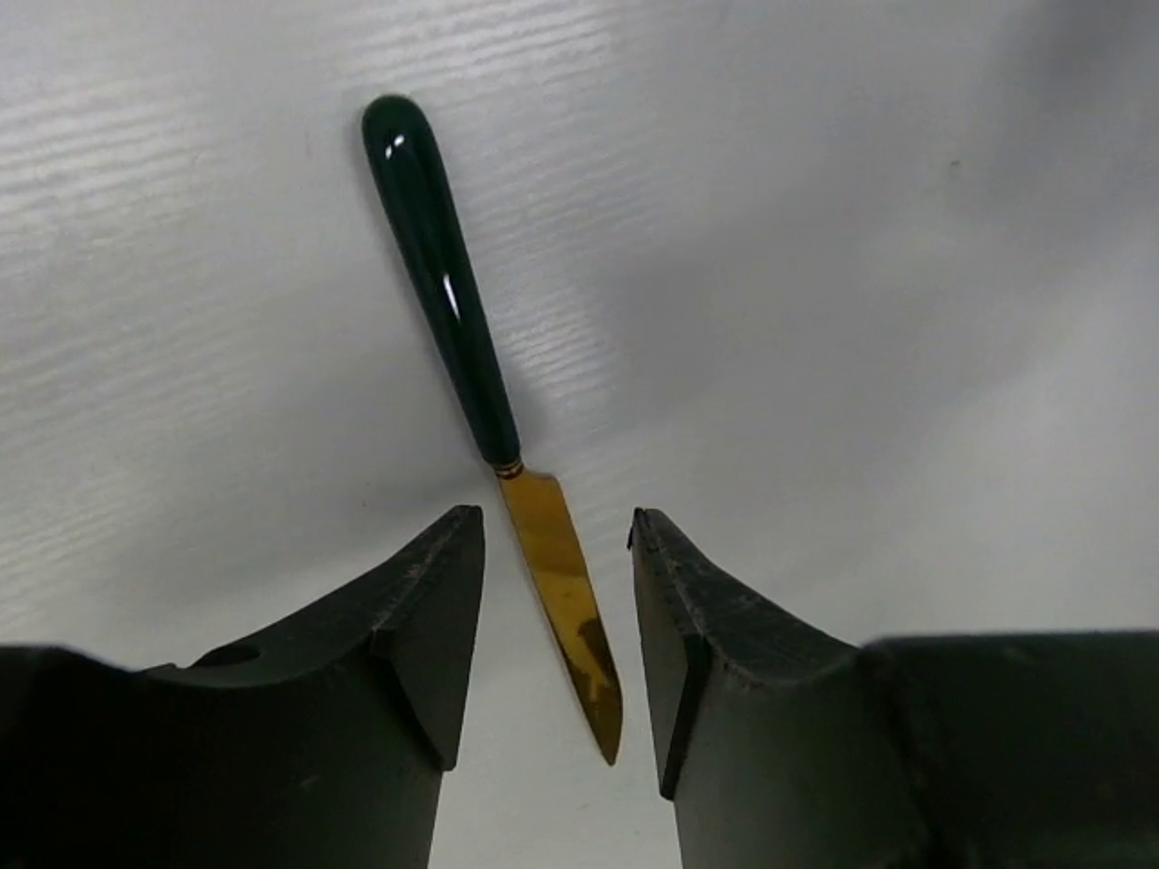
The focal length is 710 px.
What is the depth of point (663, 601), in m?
0.094
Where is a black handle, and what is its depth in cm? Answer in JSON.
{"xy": [408, 171], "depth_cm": 13.9}
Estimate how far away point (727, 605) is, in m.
0.091
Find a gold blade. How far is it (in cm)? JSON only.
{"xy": [533, 496], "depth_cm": 18.3}
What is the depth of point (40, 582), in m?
0.152
